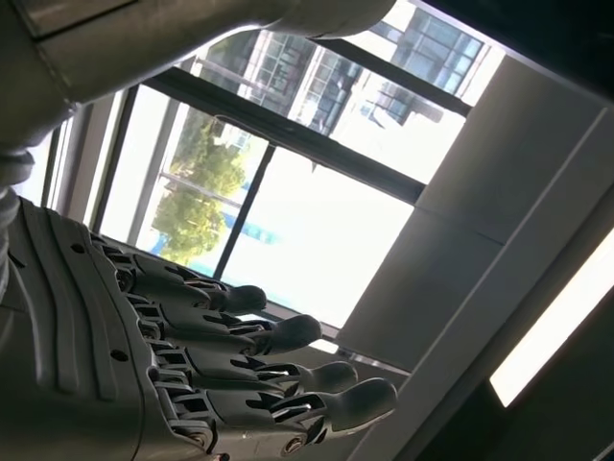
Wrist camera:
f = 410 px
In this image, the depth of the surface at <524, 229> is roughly 5.6 ft.
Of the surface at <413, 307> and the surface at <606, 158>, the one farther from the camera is the surface at <413, 307>.
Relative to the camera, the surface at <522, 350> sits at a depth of 4.5 ft.
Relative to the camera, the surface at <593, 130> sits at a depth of 5.2 ft.
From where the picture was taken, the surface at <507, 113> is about 5.4 ft away.
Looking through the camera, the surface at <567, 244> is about 5.6 ft away.
